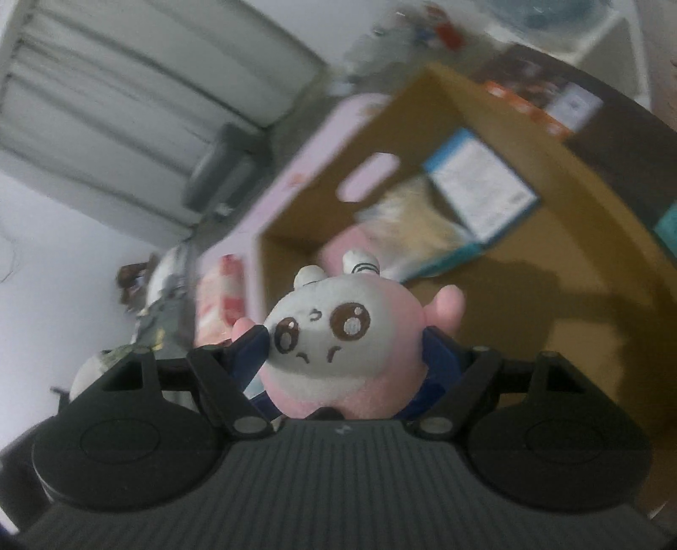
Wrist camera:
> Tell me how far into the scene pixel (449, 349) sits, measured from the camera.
about 10 cm
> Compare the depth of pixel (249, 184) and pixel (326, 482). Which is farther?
pixel (249, 184)
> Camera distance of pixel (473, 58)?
about 104 cm
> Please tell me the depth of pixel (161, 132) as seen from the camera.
about 202 cm
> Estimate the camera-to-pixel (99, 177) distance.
about 210 cm
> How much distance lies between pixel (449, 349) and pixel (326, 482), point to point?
about 7 cm
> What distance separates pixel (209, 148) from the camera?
about 186 cm
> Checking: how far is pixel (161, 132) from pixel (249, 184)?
about 96 cm
